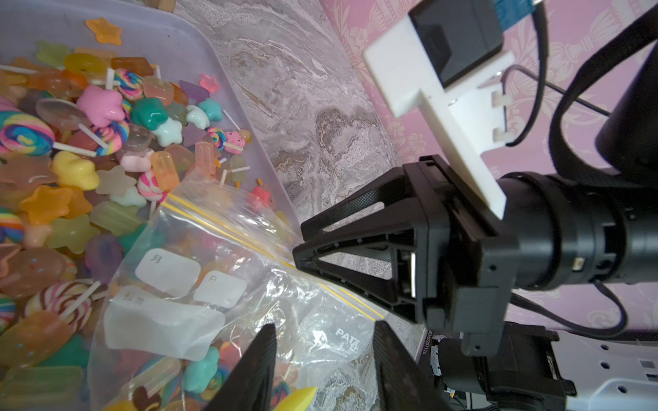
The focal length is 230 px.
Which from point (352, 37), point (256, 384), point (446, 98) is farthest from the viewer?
point (352, 37)

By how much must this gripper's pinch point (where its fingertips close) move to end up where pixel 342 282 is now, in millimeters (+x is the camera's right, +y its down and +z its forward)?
(10, -4, 46)

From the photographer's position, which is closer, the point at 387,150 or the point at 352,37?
the point at 387,150

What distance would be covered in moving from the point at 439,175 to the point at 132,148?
0.21 meters

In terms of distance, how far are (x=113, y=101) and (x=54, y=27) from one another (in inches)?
3.92

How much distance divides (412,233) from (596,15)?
56.0 cm

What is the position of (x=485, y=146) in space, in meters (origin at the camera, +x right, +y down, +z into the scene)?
(0.083, -0.027, 0.120)

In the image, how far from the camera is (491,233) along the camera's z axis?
0.308ft

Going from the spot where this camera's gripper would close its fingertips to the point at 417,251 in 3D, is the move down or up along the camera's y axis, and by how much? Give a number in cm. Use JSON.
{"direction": "up", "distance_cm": 2.9}

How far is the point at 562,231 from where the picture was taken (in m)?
0.11

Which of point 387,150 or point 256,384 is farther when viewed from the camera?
point 387,150

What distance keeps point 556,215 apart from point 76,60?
0.28 m

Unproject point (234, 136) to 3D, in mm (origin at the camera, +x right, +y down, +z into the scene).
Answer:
(-93, -62, 234)

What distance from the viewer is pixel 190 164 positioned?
19.6cm

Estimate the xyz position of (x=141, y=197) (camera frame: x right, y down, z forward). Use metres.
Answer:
(-0.136, -0.003, 0.169)

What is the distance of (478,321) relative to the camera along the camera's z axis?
0.10 m

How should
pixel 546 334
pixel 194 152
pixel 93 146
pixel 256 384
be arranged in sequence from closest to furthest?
pixel 256 384
pixel 93 146
pixel 194 152
pixel 546 334

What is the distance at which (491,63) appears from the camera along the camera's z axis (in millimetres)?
86

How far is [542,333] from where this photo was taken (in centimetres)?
27.7

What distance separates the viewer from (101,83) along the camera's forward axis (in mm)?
151

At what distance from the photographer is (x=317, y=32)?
0.47m

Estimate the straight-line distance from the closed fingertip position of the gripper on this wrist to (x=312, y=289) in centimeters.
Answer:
5.8

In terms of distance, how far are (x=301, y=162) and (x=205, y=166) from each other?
0.14 meters

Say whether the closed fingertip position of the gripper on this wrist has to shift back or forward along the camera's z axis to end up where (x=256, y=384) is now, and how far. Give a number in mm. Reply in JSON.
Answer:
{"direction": "back", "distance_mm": 25}

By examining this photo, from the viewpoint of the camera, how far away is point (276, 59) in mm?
351

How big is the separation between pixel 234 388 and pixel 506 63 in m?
0.14

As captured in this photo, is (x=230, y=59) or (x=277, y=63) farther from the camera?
(x=277, y=63)
